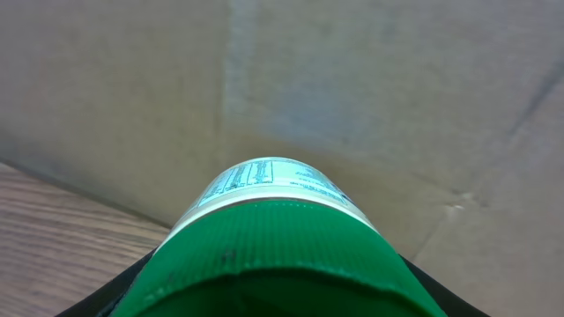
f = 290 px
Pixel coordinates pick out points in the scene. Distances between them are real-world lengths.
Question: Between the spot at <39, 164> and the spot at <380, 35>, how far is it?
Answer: 32.4 cm

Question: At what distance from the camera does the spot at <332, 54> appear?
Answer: 13.4 cm

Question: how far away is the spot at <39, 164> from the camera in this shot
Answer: 27.7 cm

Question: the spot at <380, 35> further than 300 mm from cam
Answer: no

